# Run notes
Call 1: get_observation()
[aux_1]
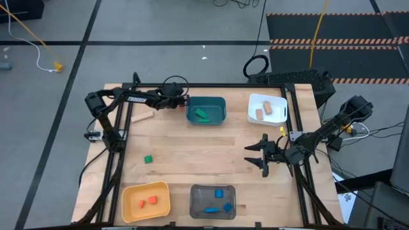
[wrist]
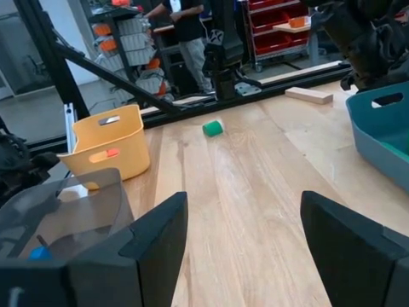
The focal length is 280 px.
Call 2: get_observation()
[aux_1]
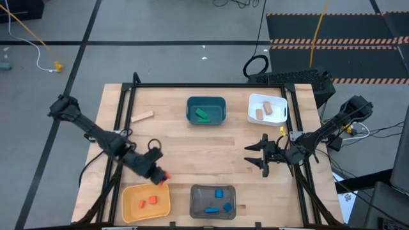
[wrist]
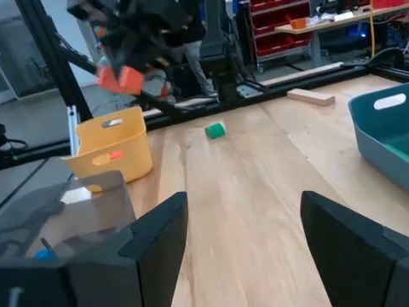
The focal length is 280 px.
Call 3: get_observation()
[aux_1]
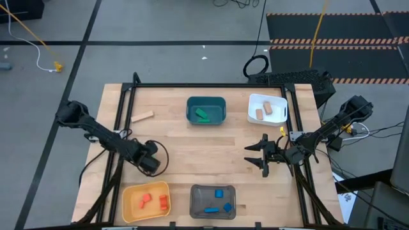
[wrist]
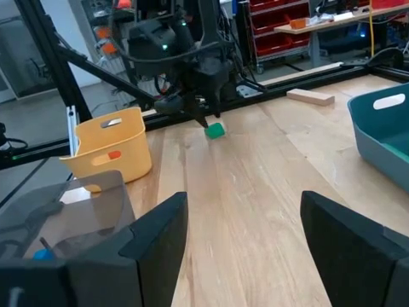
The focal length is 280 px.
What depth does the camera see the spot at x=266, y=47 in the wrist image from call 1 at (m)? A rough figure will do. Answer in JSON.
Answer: {"answer_m": 3.8}
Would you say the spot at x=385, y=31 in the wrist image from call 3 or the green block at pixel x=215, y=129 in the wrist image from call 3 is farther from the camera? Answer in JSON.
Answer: {"answer": "spot at x=385, y=31 in the wrist image from call 3"}
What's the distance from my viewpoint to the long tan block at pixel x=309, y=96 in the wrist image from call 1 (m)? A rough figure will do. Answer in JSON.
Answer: {"answer_m": 0.6}
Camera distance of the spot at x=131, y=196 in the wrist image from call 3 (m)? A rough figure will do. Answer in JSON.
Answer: {"answer_m": 0.4}
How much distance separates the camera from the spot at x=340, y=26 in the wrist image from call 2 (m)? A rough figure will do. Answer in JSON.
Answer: {"answer_m": 2.2}
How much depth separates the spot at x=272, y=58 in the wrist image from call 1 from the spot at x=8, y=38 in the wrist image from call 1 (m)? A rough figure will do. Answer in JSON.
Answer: {"answer_m": 0.6}
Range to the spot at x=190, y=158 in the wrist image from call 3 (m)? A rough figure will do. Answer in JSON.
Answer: {"answer_m": 0.5}
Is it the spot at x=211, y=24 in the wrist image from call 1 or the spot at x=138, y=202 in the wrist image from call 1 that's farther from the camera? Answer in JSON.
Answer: {"answer": "spot at x=211, y=24 in the wrist image from call 1"}
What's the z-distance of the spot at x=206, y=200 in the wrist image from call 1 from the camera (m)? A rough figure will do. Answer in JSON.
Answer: {"answer_m": 0.4}
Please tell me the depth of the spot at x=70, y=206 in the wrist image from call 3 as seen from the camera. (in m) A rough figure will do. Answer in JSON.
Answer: {"answer_m": 0.4}
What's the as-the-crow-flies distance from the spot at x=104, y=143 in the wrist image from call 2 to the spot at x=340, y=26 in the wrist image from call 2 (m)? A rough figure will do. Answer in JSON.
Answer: {"answer_m": 2.4}
